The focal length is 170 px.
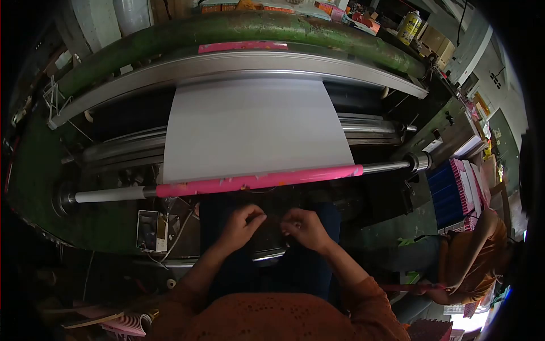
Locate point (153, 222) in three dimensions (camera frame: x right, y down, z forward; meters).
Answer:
(-0.592, 0.253, 0.740)

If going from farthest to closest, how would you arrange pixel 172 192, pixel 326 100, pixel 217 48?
1. pixel 217 48
2. pixel 326 100
3. pixel 172 192

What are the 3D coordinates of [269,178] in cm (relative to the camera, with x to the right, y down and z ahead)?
(0.4, 1.1, 34.6)

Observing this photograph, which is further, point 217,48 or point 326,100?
point 217,48

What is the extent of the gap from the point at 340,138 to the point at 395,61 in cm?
30.0

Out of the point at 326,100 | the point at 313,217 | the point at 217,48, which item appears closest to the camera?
the point at 313,217

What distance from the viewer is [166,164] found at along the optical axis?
0.351 meters

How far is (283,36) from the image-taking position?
27.1 cm

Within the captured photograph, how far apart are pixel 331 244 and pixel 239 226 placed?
0.644 ft

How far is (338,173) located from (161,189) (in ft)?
1.266

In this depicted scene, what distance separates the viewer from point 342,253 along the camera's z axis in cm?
31.6

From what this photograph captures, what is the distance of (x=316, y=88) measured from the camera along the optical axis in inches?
19.36

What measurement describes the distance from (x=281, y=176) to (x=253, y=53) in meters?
0.471

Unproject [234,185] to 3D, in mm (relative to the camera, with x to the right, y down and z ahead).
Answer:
(-63, 24, 334)

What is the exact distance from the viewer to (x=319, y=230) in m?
0.336

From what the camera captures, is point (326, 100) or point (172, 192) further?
point (326, 100)

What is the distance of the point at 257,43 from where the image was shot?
2.370 feet

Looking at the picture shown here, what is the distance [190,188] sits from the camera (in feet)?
1.055

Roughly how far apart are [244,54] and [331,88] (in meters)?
0.324

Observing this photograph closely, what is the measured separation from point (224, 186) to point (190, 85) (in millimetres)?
347

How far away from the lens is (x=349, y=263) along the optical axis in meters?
0.303

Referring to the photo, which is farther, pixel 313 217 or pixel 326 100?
pixel 326 100

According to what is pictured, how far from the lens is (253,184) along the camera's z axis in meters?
0.340
